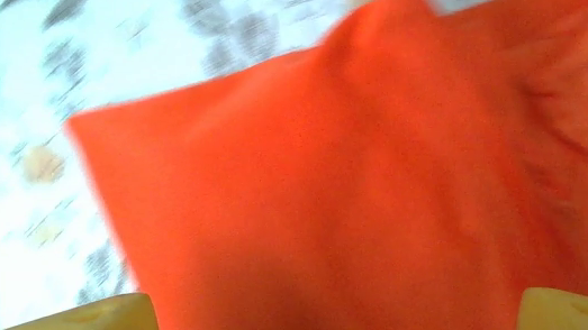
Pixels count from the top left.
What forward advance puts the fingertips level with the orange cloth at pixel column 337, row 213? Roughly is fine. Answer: 7 centimetres
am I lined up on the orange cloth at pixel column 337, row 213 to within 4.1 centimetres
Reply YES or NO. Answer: YES
